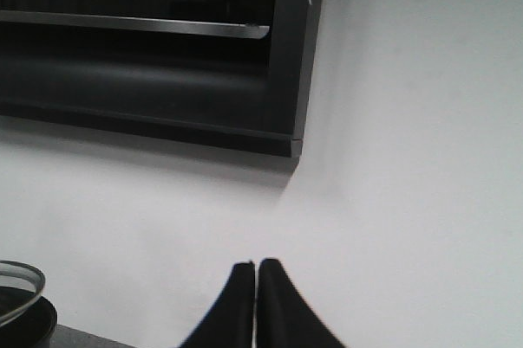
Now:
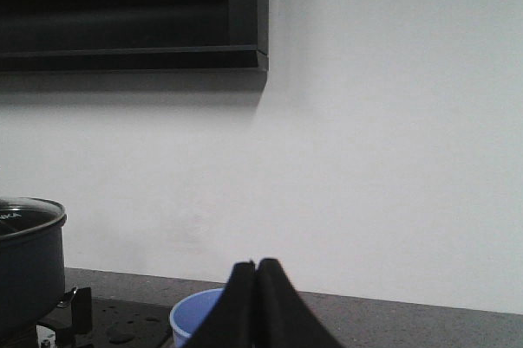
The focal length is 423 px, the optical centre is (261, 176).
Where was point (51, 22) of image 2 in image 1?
[75, 73]
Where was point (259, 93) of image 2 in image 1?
[288, 176]
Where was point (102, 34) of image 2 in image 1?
[127, 93]
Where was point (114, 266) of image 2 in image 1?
[110, 333]
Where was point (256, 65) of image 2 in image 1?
[289, 155]
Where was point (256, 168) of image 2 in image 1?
[275, 255]
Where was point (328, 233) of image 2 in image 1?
[347, 339]
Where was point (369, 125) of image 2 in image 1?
[407, 230]
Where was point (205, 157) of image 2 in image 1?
[222, 234]
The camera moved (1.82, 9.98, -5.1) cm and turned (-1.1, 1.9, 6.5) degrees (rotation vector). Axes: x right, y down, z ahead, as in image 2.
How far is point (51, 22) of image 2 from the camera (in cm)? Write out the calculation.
Match in image 1: (75, 73)
Lens distortion: small
Corrected for the turn = (75, 73) rotated by (1.1, -1.9, -6.5) degrees = (46, 86)
Disparity in y = 86 - 22 = 64 px
Pixels from centre = 86 - 176 = -90 px
Depth = (focal length * move down - pixels from centre * move ahead) / disparity = (423 * 9.98 - (-90) * (-5.1)) / 64 = (4221.54 - 459) / 64 = 3762.54 / 64 = 58.8 cm
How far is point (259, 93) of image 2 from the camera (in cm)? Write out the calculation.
Match in image 1: (288, 176)
Lens distortion: small
Corrected for the turn = (288, 176) rotated by (1.1, -1.9, -6.5) degrees = (273, 166)
Disparity in y = 166 - 93 = 73 px
Pixels from centre = 166 - 176 = -10 px
Depth = (focal length * move down - pixels from centre * move ahead) / disparity = (423 * 9.98 - (-10) * (-5.1)) / 73 = (4221.54 - 51) / 73 = 4170.54 / 73 = 57.1 cm
